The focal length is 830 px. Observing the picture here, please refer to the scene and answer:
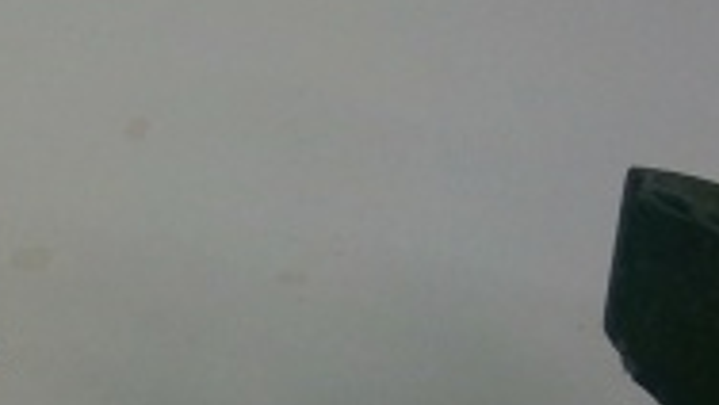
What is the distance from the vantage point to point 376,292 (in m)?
0.173

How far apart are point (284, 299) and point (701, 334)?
9.6 cm

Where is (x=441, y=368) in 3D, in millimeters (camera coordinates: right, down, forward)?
(15, 31, 163)

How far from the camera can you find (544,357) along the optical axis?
166mm

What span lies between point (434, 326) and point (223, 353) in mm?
42

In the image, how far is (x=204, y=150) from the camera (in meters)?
0.197

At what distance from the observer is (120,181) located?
7.51 inches

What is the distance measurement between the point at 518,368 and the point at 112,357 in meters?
0.078

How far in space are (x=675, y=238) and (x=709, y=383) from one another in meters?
0.015

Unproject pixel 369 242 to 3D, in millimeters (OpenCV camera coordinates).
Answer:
(1, 8, 181)

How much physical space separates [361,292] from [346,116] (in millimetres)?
50

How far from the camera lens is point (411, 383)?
16.1 cm

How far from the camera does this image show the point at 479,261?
0.179m

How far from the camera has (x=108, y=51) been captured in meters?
0.220

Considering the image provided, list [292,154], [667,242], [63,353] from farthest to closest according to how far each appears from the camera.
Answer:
[292,154] > [63,353] > [667,242]

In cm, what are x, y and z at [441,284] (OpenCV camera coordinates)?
(1.6, 1.7, 17.5)

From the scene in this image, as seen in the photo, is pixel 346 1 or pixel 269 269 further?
pixel 346 1

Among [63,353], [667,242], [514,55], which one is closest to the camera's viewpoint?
[667,242]

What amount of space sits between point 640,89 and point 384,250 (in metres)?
0.077

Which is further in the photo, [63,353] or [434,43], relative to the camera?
[434,43]

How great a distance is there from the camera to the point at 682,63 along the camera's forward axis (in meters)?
0.216

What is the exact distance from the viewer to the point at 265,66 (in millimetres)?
216

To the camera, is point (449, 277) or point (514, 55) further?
point (514, 55)
